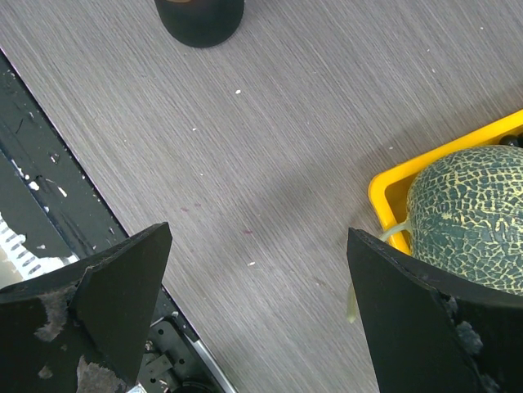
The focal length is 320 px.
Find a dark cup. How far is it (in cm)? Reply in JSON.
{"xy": [200, 24], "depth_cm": 29.0}
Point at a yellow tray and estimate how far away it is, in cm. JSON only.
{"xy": [387, 208], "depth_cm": 28.0}
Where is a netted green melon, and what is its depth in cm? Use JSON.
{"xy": [463, 223], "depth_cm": 20.5}
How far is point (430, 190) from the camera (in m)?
0.231
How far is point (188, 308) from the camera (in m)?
0.356
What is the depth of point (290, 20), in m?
0.337
